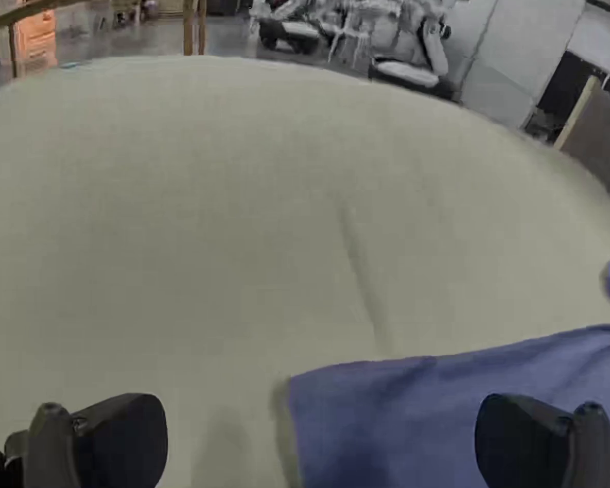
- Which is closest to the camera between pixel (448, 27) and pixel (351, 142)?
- pixel (351, 142)
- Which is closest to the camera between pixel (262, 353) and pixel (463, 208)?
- pixel (262, 353)
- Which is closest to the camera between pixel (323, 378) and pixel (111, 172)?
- pixel (323, 378)
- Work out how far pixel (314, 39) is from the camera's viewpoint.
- approximately 2847mm
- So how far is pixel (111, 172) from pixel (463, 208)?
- approximately 358mm
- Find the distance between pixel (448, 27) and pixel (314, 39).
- approximately 1619mm
